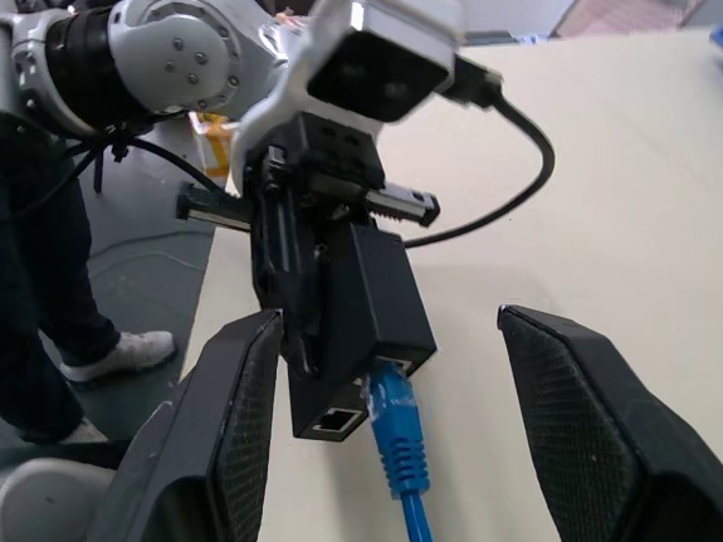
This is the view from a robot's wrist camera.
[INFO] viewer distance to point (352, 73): 0.15m
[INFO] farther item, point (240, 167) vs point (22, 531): Point (22, 531)
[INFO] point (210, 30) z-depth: 0.21m
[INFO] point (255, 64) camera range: 0.23m
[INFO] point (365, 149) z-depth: 0.19m
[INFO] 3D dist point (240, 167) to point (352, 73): 0.07m
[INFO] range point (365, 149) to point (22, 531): 0.32m
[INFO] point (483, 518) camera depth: 0.21m
